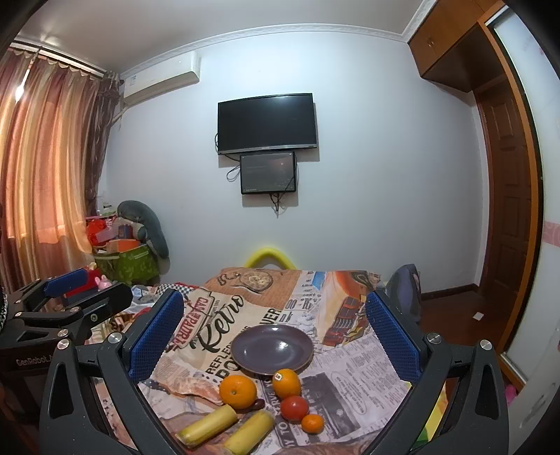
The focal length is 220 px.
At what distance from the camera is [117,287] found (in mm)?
118

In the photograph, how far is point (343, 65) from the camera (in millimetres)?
1329

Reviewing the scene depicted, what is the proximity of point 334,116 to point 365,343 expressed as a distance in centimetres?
151.9

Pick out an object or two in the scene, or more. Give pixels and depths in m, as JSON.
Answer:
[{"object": "desk", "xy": [350, 371], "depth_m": 0.378}, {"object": "plate", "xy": [272, 348], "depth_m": 0.474}]

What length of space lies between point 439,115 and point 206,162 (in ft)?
6.816

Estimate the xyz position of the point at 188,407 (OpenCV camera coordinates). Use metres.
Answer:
(-0.155, 0.318, 0.273)

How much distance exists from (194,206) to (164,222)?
0.328 metres

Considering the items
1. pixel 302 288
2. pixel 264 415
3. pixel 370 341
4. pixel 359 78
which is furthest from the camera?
pixel 359 78

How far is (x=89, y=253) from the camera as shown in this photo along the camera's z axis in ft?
4.263

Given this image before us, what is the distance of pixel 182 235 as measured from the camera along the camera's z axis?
5.598 ft

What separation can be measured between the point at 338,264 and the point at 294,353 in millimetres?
1235

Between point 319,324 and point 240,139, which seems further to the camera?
point 240,139

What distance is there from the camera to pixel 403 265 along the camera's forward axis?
1539 mm

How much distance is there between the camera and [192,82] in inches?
58.72

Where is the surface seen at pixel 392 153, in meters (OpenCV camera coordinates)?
(0.917, -0.604, 1.413)

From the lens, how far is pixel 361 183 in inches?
58.41

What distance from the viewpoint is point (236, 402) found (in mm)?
276

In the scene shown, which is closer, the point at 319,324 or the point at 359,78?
the point at 319,324
